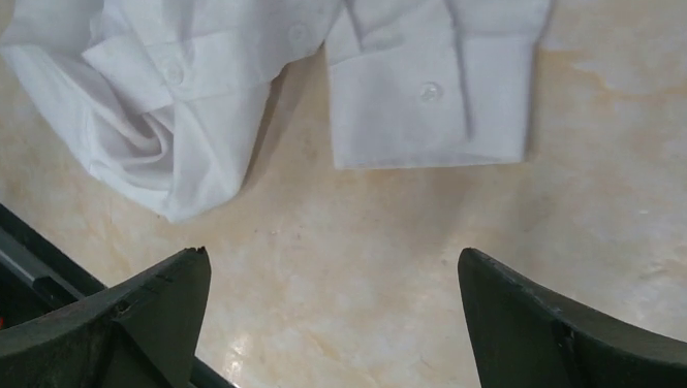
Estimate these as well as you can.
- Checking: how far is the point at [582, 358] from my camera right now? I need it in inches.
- 2.9 inches
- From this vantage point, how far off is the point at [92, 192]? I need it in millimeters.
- 340 millimeters
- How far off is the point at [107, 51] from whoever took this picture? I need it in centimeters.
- 25.9 centimeters
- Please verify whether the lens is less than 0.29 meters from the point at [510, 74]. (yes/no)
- Yes
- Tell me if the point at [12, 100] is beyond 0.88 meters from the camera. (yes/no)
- No
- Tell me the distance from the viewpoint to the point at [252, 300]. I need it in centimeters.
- 28.6 centimeters
